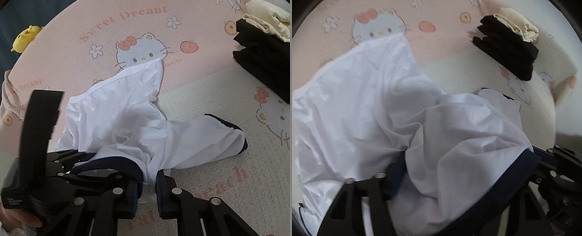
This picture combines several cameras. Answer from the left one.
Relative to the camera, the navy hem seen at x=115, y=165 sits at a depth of 4 in.
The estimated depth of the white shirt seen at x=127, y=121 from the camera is 10 in.
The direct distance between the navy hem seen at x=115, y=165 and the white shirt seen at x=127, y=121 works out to 6 in.
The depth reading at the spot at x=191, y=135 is 6 in.
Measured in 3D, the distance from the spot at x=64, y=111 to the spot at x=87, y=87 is 6 in.
